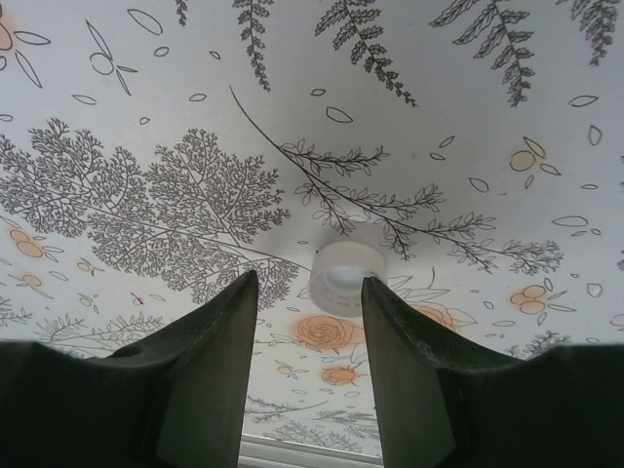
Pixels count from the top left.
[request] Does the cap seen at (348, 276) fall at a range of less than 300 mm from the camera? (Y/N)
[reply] Y
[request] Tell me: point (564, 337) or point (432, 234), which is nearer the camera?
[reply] point (432, 234)
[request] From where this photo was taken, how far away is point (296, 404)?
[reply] ~238 mm
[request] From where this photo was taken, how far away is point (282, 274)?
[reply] ~164 mm
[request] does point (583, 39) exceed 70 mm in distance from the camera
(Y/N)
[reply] Y
